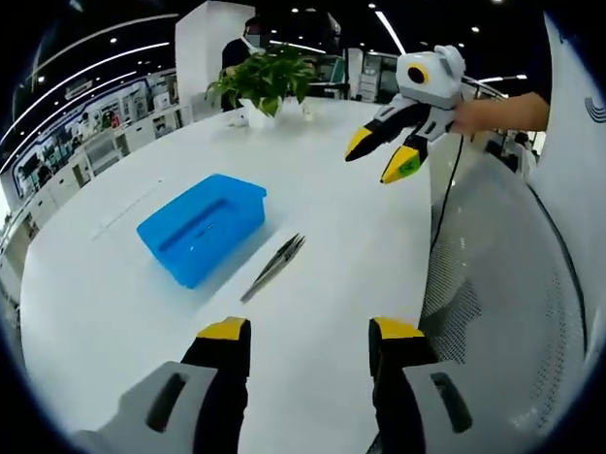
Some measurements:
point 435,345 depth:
16.1 centimetres
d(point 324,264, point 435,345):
16.9 centimetres
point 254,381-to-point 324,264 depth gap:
10.5 centimetres
